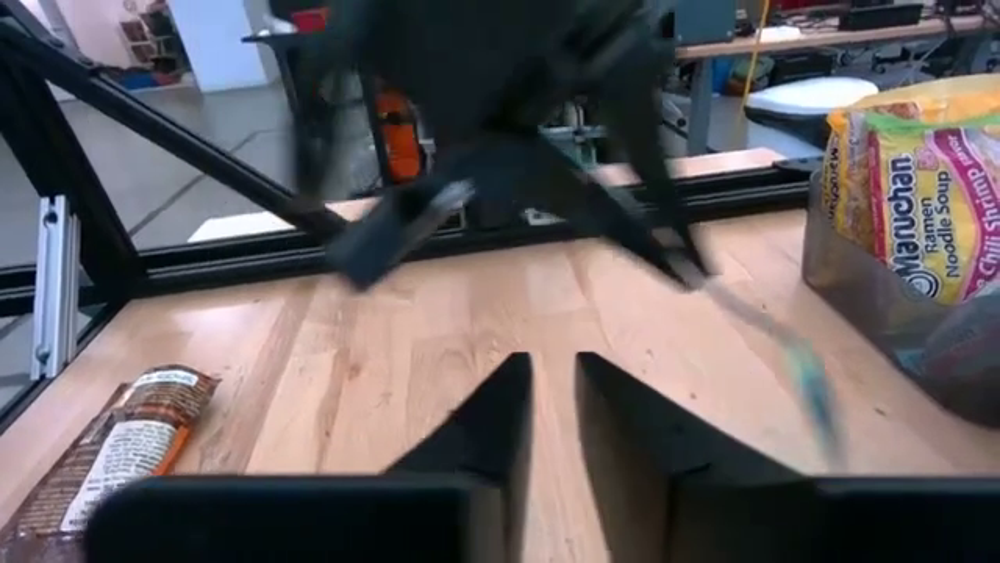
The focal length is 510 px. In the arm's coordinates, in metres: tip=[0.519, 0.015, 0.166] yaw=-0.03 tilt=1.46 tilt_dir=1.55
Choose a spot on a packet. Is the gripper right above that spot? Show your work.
Packet: at (130, 443)
Where the gripper would land: below the picture
Offset right in the picture ≈ -0.244 m
Offset up in the picture ≈ 0.128 m
Picture right, in the arm's axes = (cos(yaw), sin(yaw)) = (cos(-0.03), sin(-0.03)) = (1.000, -0.030)
Picture up, in the arm's axes = (-sin(yaw), cos(yaw)) = (0.030, 1.000)
Move = offset right · picture right + offset up · picture up = -0.244 · (1.000, -0.030) + 0.128 · (0.030, 1.000) = (-0.240, 0.135) m
New position = tip + move = (0.519, 0.015) + (-0.240, 0.135) = (0.279, 0.150) m
Length of the move = √((-0.240)² + 0.135²) = 0.275 m
Lined up (within 0.02 m)? 0.275 ≥ 0.02, so no
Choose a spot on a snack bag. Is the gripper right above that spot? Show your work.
Snack bag: at (932, 164)
Where the gripper would land: below the picture
Offset right in the picture ≈ 0.265 m
Offset up in the picture ≈ 0.237 m
Picture right, in the arm's axes = (cos(yaw), sin(yaw)) = (cos(-0.03), sin(-0.03)) = (1.000, -0.030)
Picture up, in the arm's axes = (-sin(yaw), cos(yaw)) = (0.030, 1.000)
Move = offset right · picture right + offset up · picture up = 0.265 · (1.000, -0.030) + 0.237 · (0.030, 1.000) = (0.272, 0.229) m
New position = tip + move = (0.519, 0.015) + (0.272, 0.229) = (0.791, 0.244) m
Length of the move = √(0.272² + 0.229²) = 0.356 m
Lined up (within 0.02 m)? 0.356 ≥ 0.02, so no
